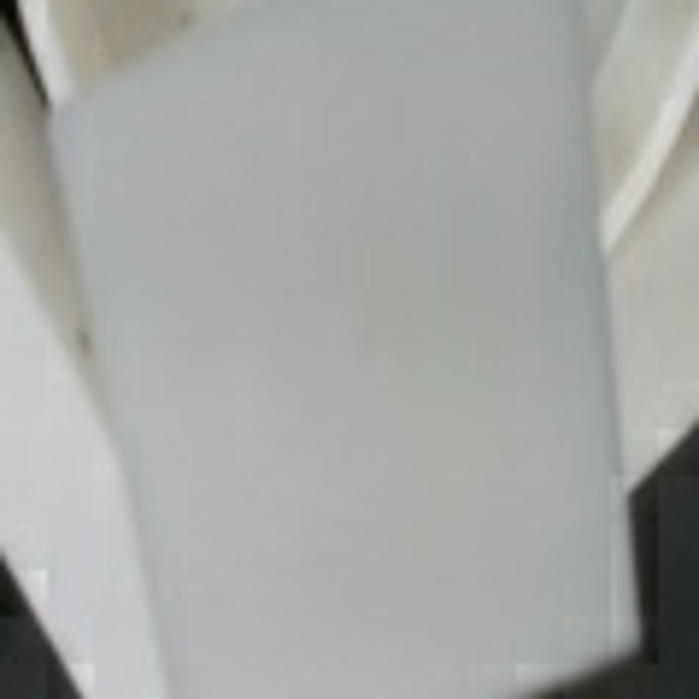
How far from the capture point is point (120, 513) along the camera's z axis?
14.3 centimetres

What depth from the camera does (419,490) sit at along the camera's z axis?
0.071 m

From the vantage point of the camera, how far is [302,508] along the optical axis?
0.232 ft

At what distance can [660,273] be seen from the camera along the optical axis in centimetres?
13.8

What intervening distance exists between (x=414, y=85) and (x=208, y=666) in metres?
0.030

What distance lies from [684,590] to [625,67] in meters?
0.074

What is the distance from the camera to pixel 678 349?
0.462 feet

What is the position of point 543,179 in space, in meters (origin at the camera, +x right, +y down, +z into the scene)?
(0.013, -0.007, 0.065)

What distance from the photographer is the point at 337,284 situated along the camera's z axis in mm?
66

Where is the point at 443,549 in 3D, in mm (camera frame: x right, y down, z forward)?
(7, 9, 72)

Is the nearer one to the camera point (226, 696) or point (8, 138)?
point (226, 696)

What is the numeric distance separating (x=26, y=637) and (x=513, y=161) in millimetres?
143

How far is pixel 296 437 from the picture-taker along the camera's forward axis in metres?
0.069

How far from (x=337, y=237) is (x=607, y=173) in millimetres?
82

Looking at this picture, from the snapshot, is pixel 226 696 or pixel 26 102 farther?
pixel 26 102

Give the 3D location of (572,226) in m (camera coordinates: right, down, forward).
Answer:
(0.016, -0.005, 0.066)

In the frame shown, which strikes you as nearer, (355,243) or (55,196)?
(355,243)

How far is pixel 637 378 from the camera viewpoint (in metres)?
0.142

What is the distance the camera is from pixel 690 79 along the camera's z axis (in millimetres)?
132

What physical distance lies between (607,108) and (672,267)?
0.016 m
